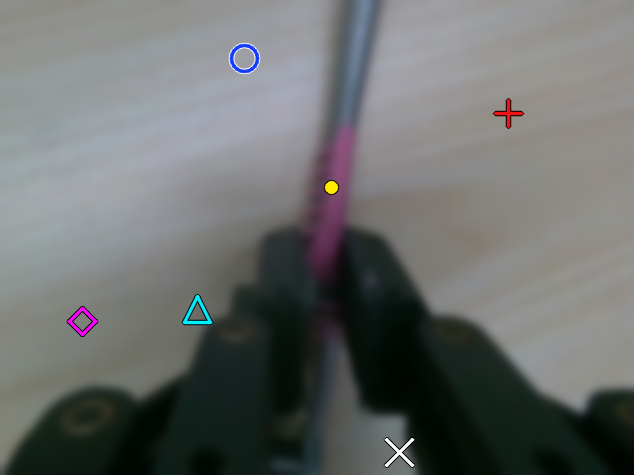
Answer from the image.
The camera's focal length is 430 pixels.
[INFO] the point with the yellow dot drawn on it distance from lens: 9.6cm
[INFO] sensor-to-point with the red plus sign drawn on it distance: 12.2cm
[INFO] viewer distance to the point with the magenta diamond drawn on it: 10.3cm
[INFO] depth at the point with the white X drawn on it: 12.2cm
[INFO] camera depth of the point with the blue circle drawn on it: 10.7cm
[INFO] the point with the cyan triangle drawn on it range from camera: 10.9cm
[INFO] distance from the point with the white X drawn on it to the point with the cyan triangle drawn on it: 6.9cm
